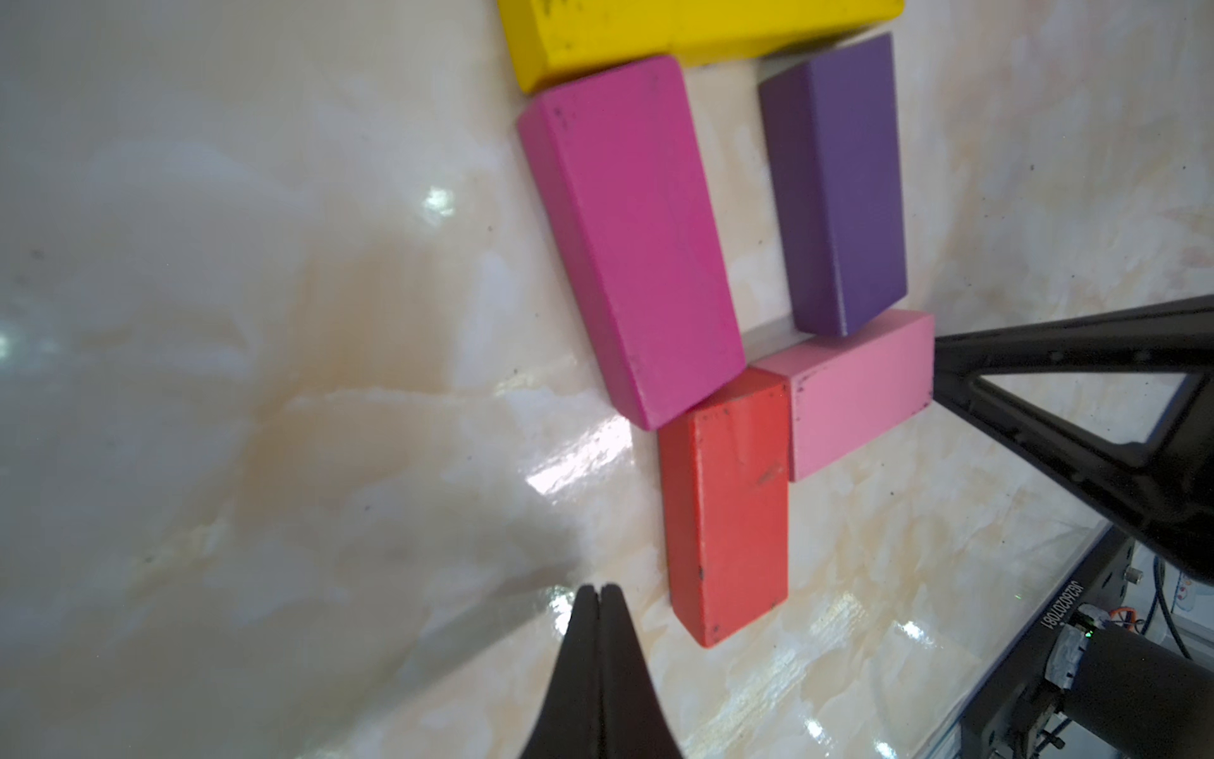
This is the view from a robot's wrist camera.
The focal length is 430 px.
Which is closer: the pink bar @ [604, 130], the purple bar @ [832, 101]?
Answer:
The pink bar.
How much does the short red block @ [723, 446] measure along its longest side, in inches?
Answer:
2.4 inches.
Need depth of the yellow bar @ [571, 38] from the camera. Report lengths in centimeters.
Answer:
6.5 centimeters.
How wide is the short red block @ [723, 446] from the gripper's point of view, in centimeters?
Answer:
3.2 centimeters.
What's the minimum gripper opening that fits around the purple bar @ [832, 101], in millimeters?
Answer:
31 millimeters.
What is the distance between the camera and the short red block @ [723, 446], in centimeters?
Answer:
9.5 centimeters.
